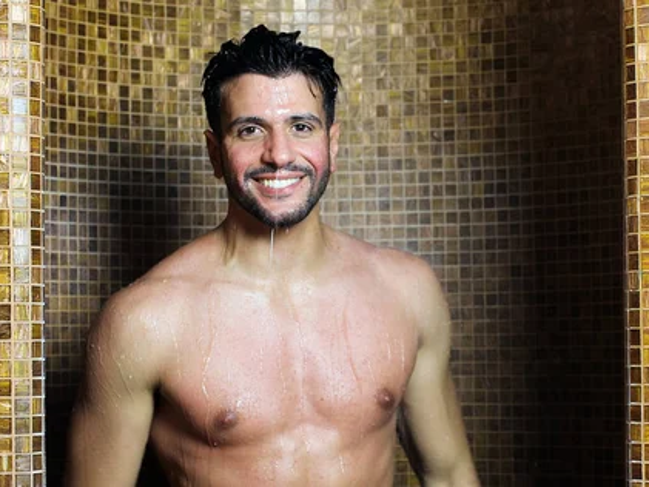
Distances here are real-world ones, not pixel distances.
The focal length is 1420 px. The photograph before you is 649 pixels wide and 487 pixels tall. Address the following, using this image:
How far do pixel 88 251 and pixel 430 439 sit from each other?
2.77 ft

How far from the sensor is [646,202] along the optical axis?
7.68 feet

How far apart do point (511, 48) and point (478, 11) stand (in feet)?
0.37

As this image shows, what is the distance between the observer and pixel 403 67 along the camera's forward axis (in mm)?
3226

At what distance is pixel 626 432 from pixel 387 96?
1143mm

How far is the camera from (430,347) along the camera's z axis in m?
2.70

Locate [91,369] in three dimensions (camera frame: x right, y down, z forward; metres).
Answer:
(-0.40, 0.22, 2.47)

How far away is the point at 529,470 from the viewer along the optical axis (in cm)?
308

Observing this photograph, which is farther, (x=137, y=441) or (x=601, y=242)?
(x=601, y=242)

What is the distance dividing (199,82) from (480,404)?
37.3 inches

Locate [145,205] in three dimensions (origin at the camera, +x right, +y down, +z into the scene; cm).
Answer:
(-39, -8, 310)

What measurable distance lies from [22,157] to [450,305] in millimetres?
1155

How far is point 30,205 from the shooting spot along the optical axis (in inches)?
92.8

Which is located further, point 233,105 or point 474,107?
point 474,107

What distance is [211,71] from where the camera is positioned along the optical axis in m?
2.56

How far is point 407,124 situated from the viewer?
3228 millimetres

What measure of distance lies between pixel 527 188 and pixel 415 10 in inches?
19.2

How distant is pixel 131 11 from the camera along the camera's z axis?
10.2 ft

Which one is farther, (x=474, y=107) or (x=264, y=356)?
(x=474, y=107)

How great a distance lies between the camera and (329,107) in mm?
2571

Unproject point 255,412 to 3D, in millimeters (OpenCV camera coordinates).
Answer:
(-121, 294, 2487)
